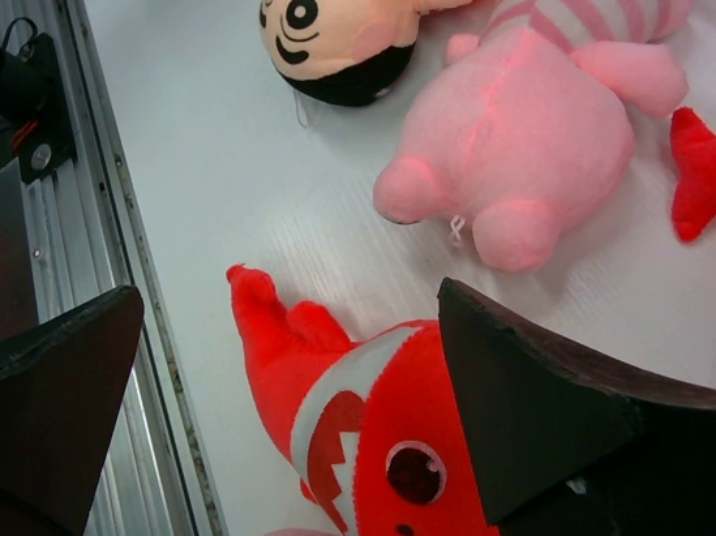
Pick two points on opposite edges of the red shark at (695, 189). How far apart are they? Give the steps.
Real span ≈ 6.2 cm
Edges: (695, 114), (695, 238)
Apparent span = 238 - 114 = 124 px
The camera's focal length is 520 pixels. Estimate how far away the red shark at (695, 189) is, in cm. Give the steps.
Depth = focal length · real span / apparent span = 520 · 6.2 / 124 = 26.0 cm
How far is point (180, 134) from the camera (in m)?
0.454
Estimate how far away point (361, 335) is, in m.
0.321
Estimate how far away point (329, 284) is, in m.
0.342
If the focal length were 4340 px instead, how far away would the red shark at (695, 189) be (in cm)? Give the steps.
Depth = focal length · real span / apparent span = 4340 · 6.2 / 124 = 217.0 cm
